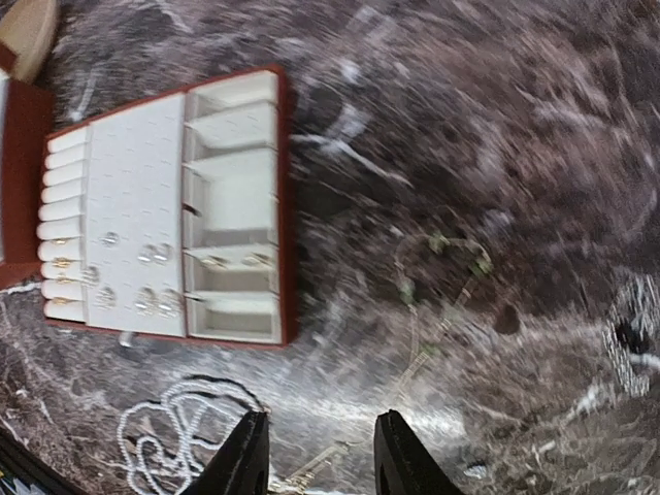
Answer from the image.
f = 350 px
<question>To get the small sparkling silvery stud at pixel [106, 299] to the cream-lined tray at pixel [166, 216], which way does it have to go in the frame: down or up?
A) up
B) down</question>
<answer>A) up</answer>
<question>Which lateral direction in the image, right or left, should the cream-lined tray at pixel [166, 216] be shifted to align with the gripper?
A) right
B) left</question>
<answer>A) right</answer>
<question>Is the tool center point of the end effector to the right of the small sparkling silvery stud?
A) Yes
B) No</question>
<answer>A) Yes</answer>
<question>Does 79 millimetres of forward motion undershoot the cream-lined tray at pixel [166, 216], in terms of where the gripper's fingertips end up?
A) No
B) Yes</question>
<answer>B) Yes</answer>
